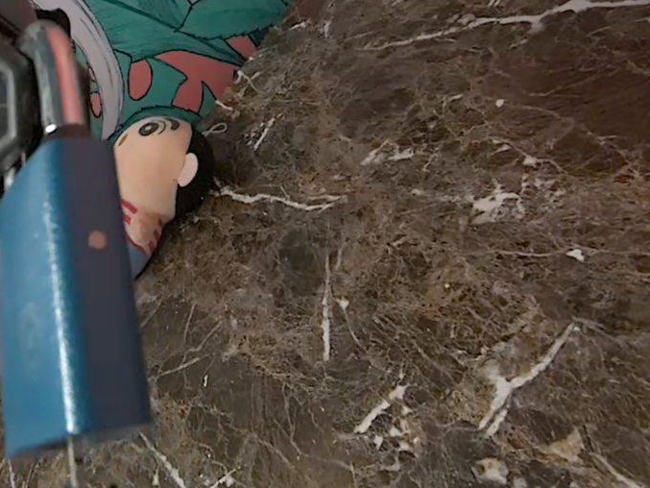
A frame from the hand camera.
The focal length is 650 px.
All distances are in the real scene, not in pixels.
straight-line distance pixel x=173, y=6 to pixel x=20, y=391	75 centimeters.
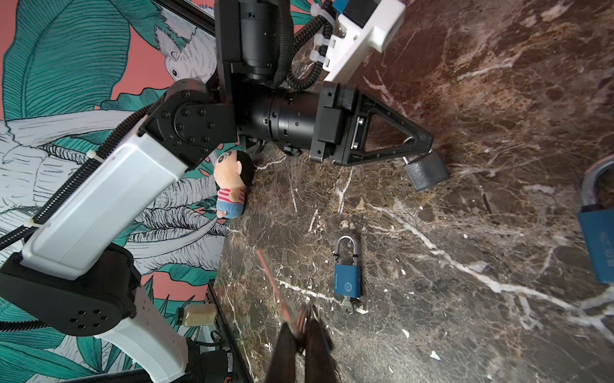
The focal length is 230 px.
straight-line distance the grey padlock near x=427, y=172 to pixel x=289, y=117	15 centimeters.
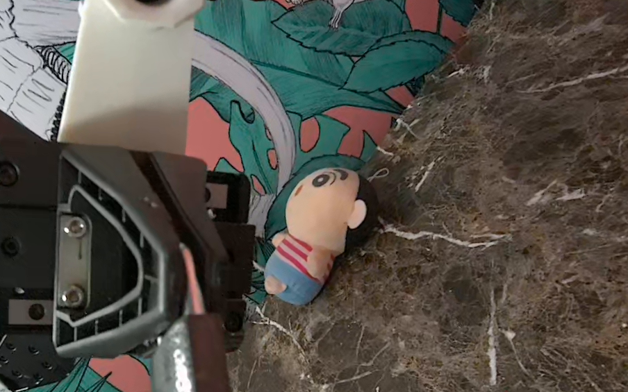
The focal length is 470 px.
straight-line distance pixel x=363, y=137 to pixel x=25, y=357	64 centimeters.
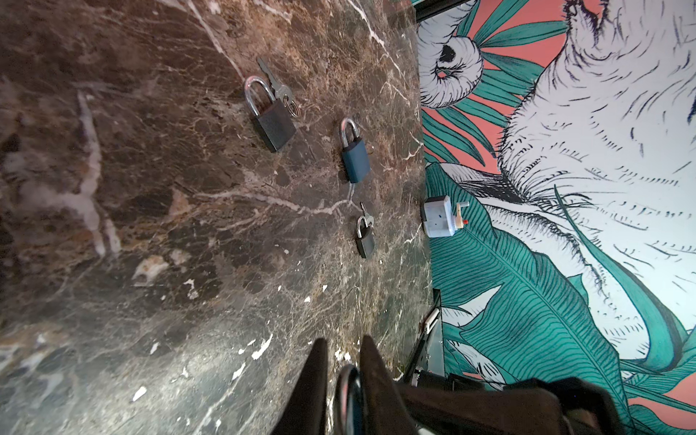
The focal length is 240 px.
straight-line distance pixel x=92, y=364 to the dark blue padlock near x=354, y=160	25 centimeters.
